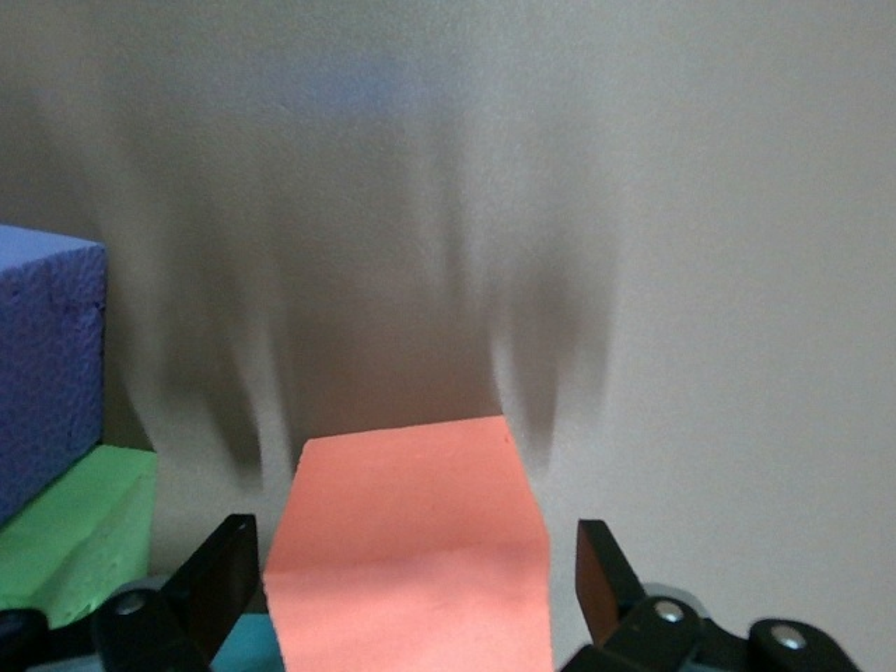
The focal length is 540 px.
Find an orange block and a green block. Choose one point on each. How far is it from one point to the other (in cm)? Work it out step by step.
Orange block: pixel (409, 560), depth ≈ 11.3 cm
Green block: pixel (76, 545), depth ≈ 12.3 cm
Gap across the image ≈ 7.7 cm
Depth gap = 12.3 - 11.3 = 1.0 cm
Straight-line distance = √(gap across the image² + depth gap²) = √(7.7² + 1.0²) = 7.8 cm
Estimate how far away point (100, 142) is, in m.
0.14
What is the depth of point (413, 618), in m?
0.12
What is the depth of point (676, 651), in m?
0.09
